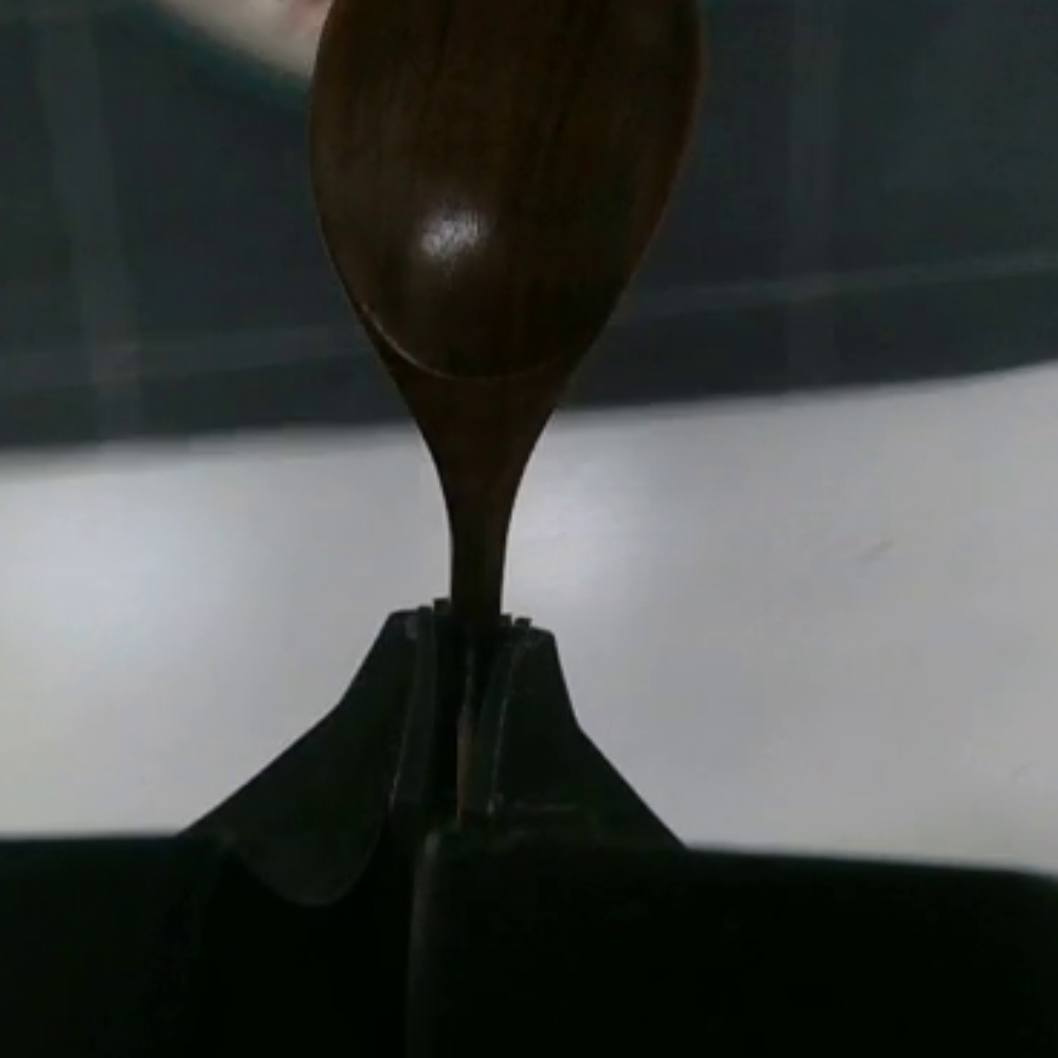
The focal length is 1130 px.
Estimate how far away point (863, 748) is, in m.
0.417
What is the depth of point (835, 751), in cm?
41.4
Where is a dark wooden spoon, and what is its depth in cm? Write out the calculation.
Location: (507, 107)
Edge pixels: (307, 145), (629, 278)
Apparent size = √((629 - 307)² + (278 - 145)²) = 348 px
True size ≈ 3.6 cm
Depth = focal length · true size / apparent size = 1130 · 3.6 / 348 = 11.7 cm
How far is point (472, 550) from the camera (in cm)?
13.1
